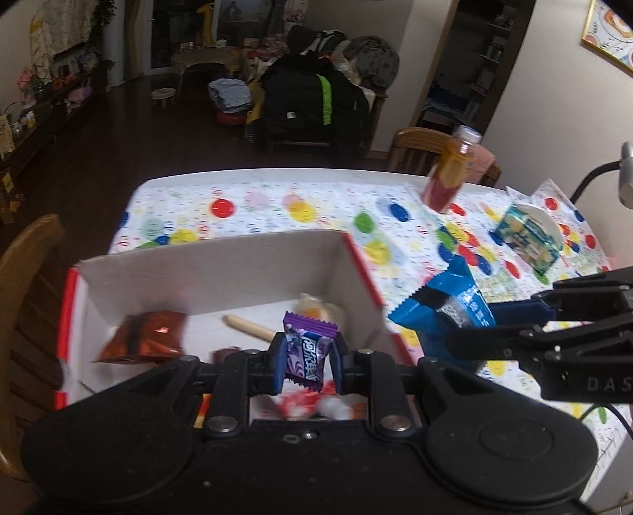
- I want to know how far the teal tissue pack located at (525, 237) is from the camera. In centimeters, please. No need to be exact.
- 51 centimeters
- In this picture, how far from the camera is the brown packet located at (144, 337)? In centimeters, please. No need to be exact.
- 22 centimeters
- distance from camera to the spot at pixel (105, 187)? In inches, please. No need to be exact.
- 60 inches
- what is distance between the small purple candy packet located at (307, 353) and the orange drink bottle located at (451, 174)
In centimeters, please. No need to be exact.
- 50 centimeters
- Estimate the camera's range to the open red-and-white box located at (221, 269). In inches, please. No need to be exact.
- 11 inches
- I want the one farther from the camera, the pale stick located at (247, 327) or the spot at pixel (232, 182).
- the spot at pixel (232, 182)
